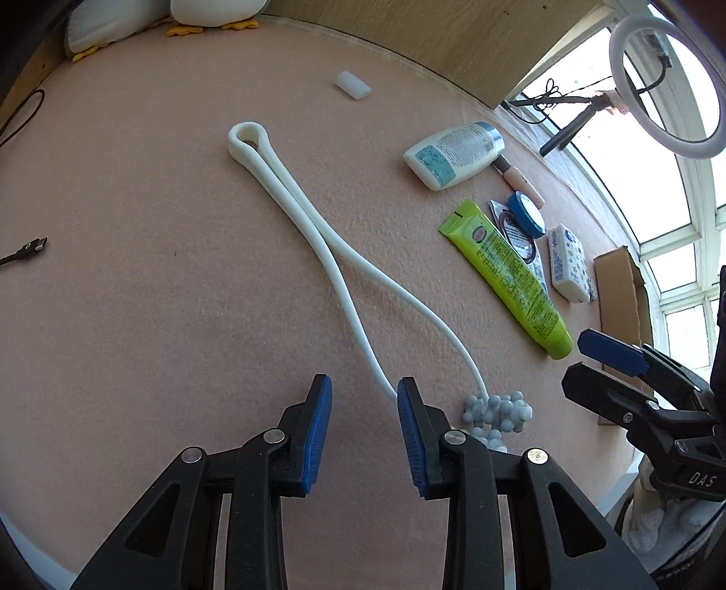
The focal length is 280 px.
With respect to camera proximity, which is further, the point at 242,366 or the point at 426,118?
the point at 426,118

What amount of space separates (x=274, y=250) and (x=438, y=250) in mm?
107

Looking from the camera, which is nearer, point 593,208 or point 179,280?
point 179,280

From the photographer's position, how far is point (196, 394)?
10.6 centimetres

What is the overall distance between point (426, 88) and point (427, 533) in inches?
16.56

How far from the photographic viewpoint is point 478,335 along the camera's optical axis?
181 millimetres

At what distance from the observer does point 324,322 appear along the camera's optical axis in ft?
0.457

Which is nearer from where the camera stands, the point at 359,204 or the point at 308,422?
the point at 308,422

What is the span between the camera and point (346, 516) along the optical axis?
11.9cm

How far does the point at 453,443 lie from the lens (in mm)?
76

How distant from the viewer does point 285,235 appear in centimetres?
14.1

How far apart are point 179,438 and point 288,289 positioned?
0.300 feet

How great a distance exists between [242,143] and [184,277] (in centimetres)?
8.3

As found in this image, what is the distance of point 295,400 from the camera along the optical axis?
12.5 cm

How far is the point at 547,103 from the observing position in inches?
12.68

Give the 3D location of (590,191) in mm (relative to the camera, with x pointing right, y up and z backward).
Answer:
(550, 290, -470)

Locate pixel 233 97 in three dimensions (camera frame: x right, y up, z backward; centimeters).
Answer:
(-9.6, 15.6, -14.4)

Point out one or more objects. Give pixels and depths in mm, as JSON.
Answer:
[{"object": "green tube", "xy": [506, 272], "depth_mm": 193}, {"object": "pink desk", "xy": [136, 281], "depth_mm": 103}, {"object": "white massager", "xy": [338, 272], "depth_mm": 142}]
